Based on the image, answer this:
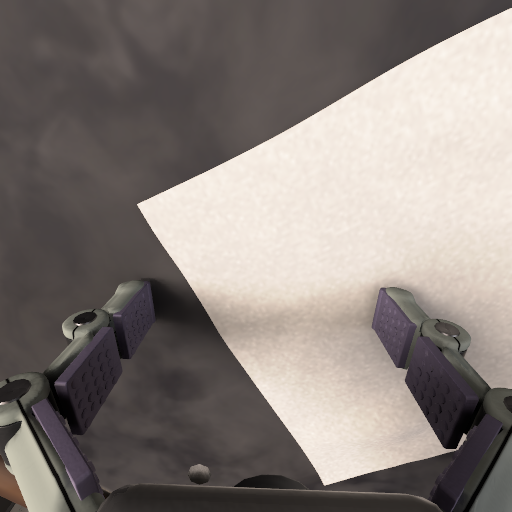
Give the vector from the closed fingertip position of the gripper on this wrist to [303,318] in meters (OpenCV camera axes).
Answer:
(0.020, 0.008, 0.005)

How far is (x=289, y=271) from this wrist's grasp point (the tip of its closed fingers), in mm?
20

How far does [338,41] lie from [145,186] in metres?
0.09

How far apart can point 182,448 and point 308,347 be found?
0.12m

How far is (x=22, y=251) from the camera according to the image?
13.4 centimetres

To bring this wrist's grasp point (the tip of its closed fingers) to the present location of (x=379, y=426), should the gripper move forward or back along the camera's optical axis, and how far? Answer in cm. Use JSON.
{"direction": "forward", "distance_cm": 2.6}

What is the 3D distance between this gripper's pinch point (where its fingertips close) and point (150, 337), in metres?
0.07

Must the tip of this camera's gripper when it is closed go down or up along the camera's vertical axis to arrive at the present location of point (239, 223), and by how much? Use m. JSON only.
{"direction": "up", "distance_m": 0.037}

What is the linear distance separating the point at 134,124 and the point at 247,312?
95 mm

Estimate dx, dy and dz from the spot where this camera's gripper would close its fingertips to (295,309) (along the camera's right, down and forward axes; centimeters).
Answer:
(1.6, 0.3, 0.2)

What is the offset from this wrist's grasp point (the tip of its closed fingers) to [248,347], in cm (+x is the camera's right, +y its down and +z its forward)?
(-0.8, 2.6, 1.3)

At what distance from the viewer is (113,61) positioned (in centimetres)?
10.2

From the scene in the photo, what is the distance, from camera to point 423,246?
4.94 inches

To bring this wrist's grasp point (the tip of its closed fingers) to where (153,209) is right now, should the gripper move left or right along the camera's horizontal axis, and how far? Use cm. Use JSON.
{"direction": "left", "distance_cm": 4.7}

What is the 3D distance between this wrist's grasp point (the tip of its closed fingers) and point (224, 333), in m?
0.03

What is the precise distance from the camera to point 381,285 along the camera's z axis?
0.13 metres

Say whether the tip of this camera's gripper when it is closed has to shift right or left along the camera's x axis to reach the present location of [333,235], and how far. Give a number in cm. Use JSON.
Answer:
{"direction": "right", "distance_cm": 3.0}

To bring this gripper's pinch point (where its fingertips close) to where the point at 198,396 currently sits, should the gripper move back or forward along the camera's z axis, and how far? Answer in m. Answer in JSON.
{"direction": "forward", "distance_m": 0.031}

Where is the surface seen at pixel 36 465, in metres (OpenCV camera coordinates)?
(-0.049, 0.047, 0.064)

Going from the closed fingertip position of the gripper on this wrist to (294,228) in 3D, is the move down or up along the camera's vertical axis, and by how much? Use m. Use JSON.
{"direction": "up", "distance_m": 0.035}
